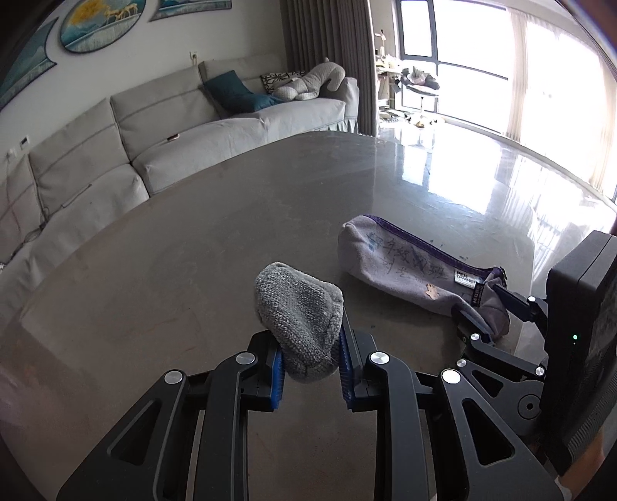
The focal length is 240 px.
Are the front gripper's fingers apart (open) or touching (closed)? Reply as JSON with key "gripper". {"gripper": "open"}
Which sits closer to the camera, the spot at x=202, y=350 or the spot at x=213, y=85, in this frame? the spot at x=202, y=350
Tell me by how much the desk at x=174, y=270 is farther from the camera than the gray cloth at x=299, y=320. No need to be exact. 19cm
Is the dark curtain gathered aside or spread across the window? Gathered to the side
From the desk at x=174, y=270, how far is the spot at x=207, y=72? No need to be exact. 190cm
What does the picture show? Black robot grippers work with gray fabric items on a large dark table, with a light gray sofa and bright windows in the background.
